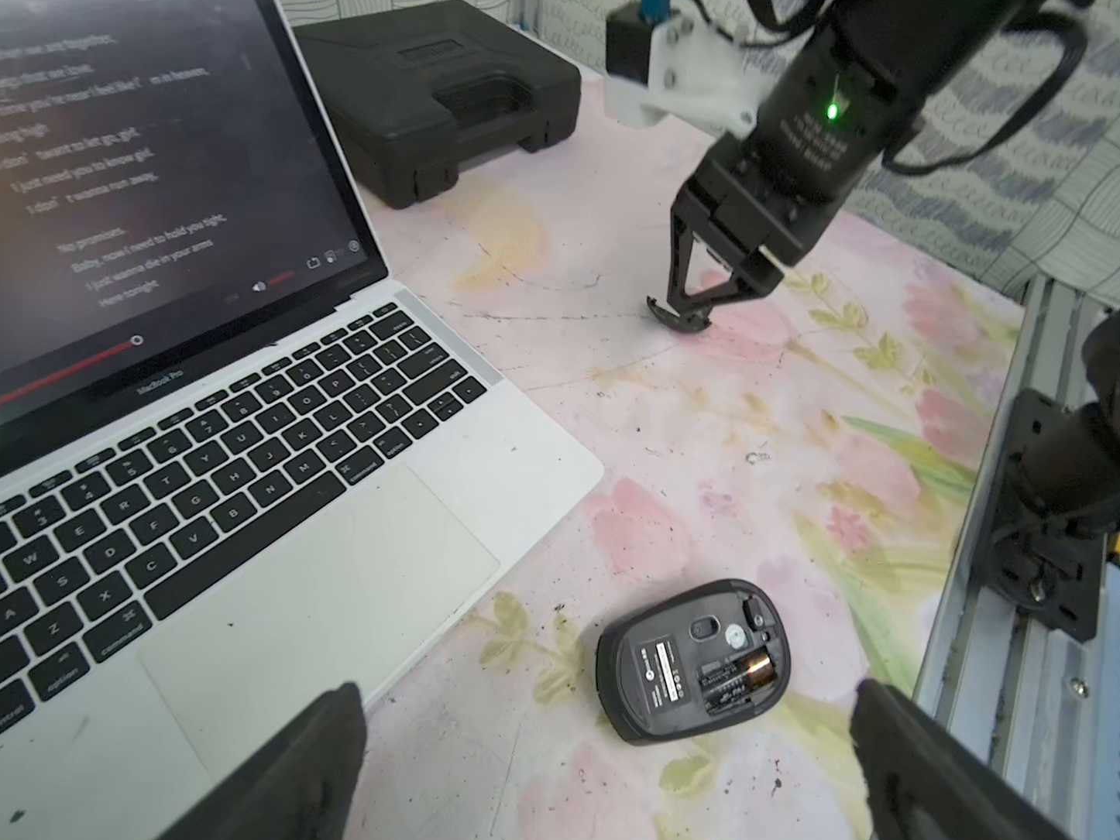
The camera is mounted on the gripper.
Sanity check: how long is the black mouse really? Report lengths in centimeters. -> 9.6
camera to the black mouse distance pls
Report lengths in centimeters. -> 24.7
